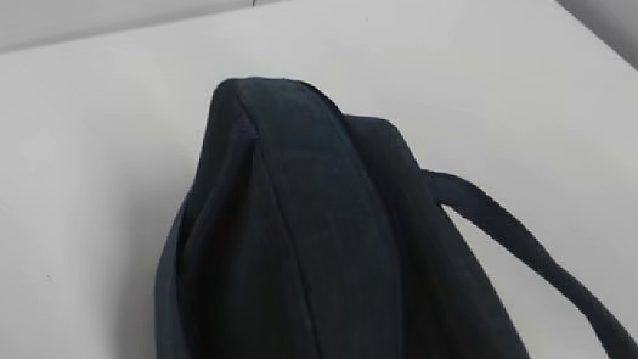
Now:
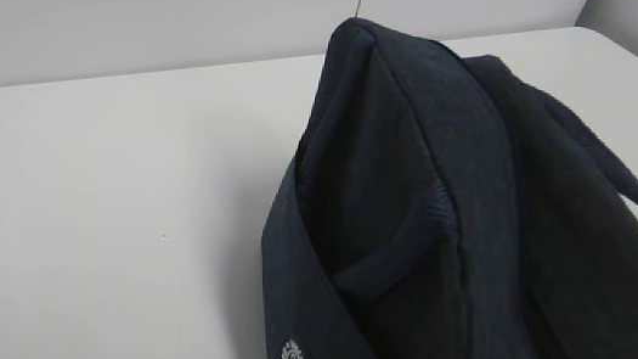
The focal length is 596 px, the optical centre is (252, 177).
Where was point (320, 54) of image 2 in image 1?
[222, 14]
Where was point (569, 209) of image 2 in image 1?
[454, 356]
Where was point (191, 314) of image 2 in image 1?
out of view
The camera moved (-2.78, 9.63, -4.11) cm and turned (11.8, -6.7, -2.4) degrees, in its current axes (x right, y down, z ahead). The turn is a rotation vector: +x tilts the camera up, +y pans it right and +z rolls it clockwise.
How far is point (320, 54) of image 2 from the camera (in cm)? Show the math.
Match in image 1: (222, 14)
Lens distortion: small
Without the rotation = (222, 14) rotated by (-11.8, 6.7, 2.4) degrees = (296, 141)
Shift in y = 141 − 54 = 87 px
Pixels from centre = 141 − 177 = -36 px
Depth = (focal length × move down − pixels from centre × move ahead) ÷ shift = (596 × 9.63 − (-36) × (-4.11)) ÷ 87 = (5739.48 − 147.96) ÷ 87 = 5591.52 ÷ 87 = 64.3 cm
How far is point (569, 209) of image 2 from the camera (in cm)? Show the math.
Match in image 1: (454, 356)
Lens distortion: small
Without the rotation = (454, 356) rotated by (-11.8, 6.7, 2.4) degrees = (548, 526)
Shift in y = 526 − 209 = 317 px
Pixels from centre = 526 − 177 = 349 px
Depth = (focal length × move down − pixels from centre × move ahead) ÷ shift = (596 × 9.63 − 349 × (-4.11)) ÷ 317 = (5739.48 − (-1434.39)) ÷ 317 = 7173.87 ÷ 317 = 22.6 cm
